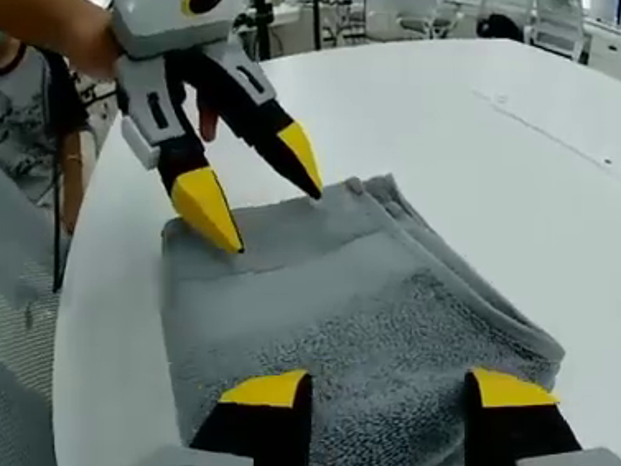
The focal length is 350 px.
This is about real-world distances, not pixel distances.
> What's the as-the-crow-flies distance from point (498,121) to point (422,458)?
43.0cm
> How much distance separates the camera from point (422,458)?
10.4cm
> How much farther off is point (504,94) than point (353,293)?
29.7cm
> Does point (149,344) appear deeper in the image than point (498,121)? Yes or no?
No
